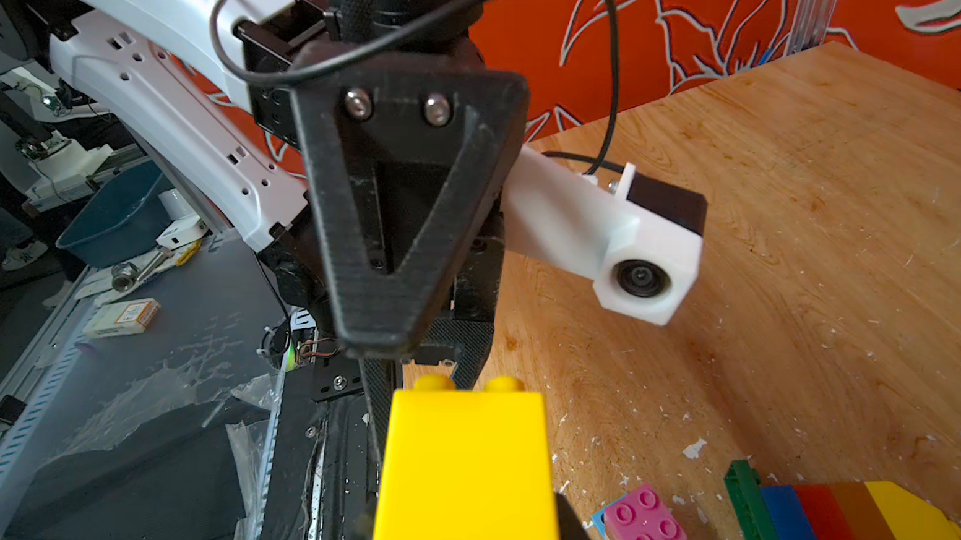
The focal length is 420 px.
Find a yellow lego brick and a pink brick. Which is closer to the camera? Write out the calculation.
Yellow lego brick: at (464, 510), depth ≈ 7.5 cm
Pink brick: at (646, 532), depth ≈ 23.3 cm
Compare the depths: 7.5 < 23.3
Closer: yellow lego brick
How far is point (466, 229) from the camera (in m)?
0.102
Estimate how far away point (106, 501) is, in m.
0.415
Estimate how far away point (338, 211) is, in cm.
10.2
